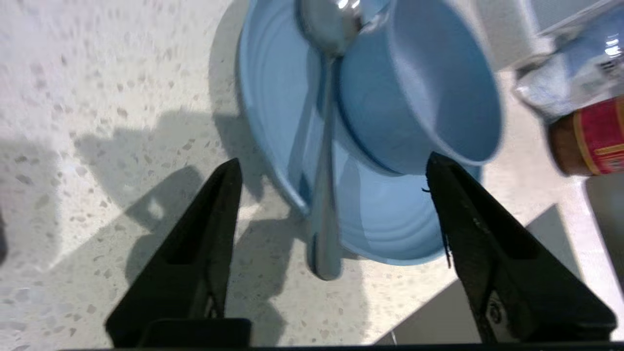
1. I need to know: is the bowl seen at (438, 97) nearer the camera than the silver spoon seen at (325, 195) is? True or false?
false
